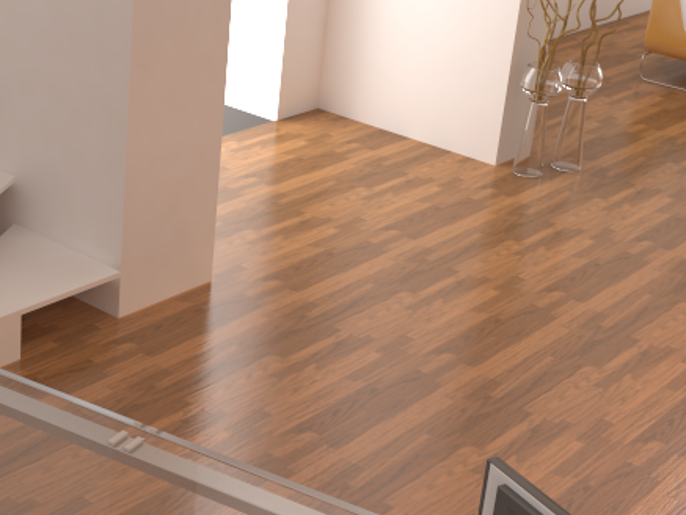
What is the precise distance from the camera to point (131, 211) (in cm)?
485

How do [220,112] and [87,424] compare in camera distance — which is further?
[220,112]

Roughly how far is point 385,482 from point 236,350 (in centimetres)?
90

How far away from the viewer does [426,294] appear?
5.45m

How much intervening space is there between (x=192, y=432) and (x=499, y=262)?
6.36 feet

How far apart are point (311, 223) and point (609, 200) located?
1.54m

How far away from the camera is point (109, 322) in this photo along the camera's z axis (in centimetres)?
494

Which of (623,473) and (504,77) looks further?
(504,77)

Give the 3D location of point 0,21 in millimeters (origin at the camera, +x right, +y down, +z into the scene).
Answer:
(-1236, -854, 4953)

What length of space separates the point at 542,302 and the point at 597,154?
1.98 m

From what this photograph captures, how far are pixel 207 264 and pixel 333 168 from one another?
1.51 metres

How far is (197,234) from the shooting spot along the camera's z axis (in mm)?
5197

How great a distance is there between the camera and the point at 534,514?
2011 mm

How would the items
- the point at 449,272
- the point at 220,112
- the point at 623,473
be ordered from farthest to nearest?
1. the point at 449,272
2. the point at 220,112
3. the point at 623,473

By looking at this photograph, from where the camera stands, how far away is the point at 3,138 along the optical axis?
5.12 meters

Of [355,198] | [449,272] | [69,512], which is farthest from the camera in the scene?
[355,198]

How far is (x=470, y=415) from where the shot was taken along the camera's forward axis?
15.1 ft

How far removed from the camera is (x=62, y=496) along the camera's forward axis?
2.62 metres

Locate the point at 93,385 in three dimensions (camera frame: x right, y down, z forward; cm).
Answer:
(-82, 42, 452)

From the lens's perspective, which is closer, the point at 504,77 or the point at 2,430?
the point at 2,430

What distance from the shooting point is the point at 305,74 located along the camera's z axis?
734 centimetres

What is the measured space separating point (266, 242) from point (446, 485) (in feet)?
6.02

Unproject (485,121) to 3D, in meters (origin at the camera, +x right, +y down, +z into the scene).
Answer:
(0.70, -0.67, 6.91)
